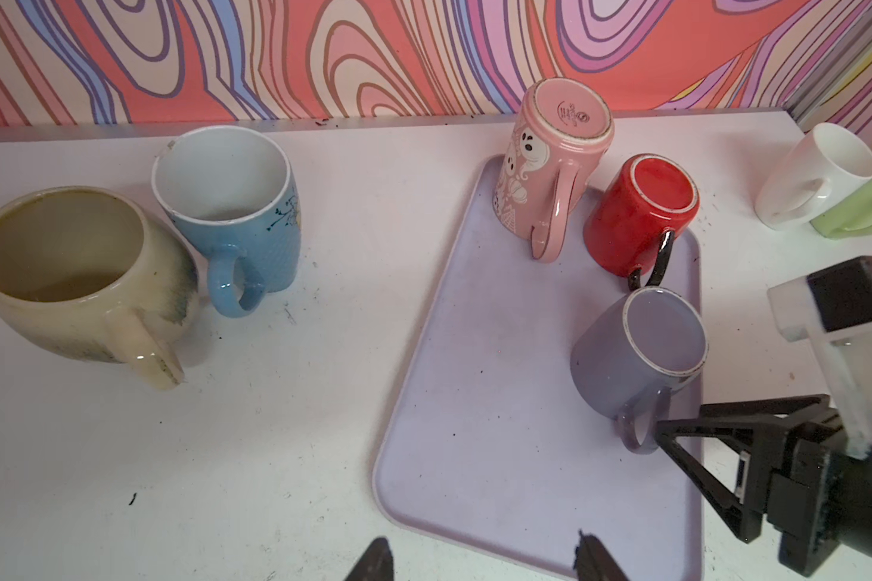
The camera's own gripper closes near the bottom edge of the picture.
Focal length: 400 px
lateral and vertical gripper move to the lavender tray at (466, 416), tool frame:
0.012 m to the left, 0.119 m down
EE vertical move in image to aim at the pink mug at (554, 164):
up
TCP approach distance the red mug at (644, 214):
0.316 m
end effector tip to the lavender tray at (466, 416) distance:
0.242 m
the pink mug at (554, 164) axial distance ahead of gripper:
0.311 m
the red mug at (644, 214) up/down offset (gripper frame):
0.015 m up
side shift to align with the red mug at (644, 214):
0.152 m to the right
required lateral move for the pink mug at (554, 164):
right
